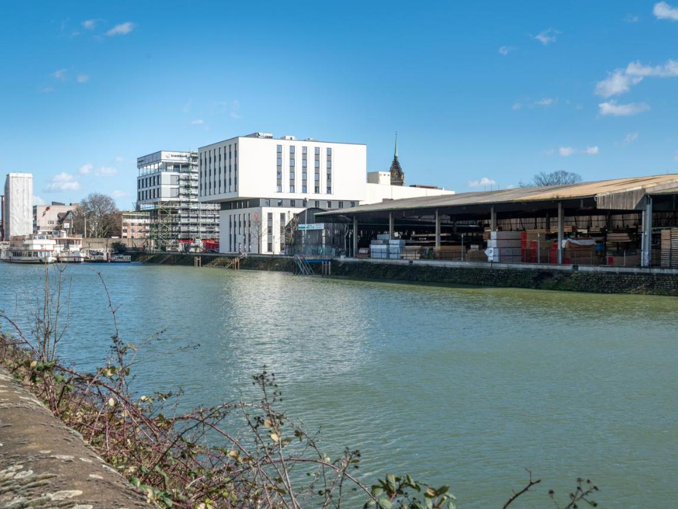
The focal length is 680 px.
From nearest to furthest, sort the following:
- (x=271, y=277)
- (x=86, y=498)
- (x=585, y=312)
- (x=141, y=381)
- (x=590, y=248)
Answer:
(x=86, y=498) < (x=141, y=381) < (x=585, y=312) < (x=590, y=248) < (x=271, y=277)

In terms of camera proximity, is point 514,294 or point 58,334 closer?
point 58,334

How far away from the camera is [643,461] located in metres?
10.6

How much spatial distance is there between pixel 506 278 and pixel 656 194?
36.1ft

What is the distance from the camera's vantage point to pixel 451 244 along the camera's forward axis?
234ft

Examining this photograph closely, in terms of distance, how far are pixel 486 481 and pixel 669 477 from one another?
2.71 meters

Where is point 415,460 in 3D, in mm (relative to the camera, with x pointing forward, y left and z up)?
(10480, -1190, -3192)

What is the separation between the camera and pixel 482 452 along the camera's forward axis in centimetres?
1091

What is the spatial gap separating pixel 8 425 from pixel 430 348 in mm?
17976

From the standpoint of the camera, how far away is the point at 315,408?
44.2 ft

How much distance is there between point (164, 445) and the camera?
254 inches

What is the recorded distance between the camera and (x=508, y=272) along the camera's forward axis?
4725cm

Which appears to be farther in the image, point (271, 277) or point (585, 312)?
point (271, 277)

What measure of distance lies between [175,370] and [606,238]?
1658 inches

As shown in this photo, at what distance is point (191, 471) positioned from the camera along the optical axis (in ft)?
17.8

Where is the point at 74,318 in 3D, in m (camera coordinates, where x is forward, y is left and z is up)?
(27.51, 10.81, -2.61)

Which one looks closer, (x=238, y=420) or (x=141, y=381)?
(x=238, y=420)

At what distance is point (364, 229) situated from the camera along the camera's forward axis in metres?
77.6

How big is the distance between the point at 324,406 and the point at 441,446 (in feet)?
10.4

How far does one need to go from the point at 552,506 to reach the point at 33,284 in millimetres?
48767

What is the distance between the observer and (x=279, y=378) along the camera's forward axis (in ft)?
53.5

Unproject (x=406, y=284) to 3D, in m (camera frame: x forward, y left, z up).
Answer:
(50.74, -5.05, -2.28)

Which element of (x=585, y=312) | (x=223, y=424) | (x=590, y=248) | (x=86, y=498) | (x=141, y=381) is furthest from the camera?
(x=590, y=248)
